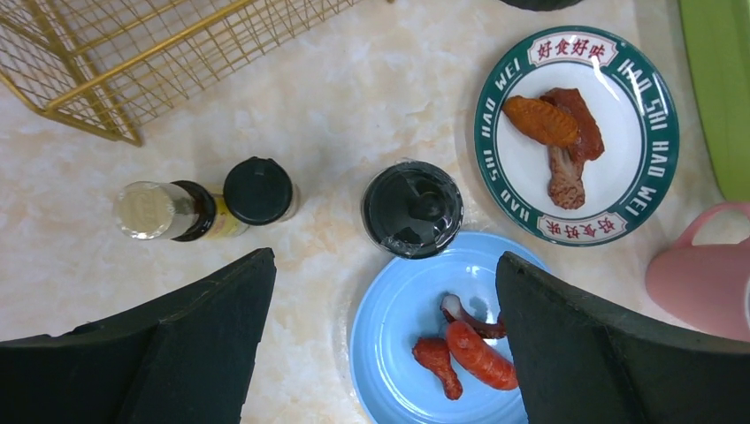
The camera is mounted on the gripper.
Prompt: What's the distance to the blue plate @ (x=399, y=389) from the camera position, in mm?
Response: I'd estimate 336 mm.

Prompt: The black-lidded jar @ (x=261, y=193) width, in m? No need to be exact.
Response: I'd put it at 0.04 m.

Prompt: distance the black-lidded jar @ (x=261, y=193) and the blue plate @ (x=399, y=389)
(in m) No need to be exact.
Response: Looks like 0.22 m.

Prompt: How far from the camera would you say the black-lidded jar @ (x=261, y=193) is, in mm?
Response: About 228 mm from the camera.

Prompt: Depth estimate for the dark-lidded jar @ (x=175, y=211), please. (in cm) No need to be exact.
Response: Around 18 cm.

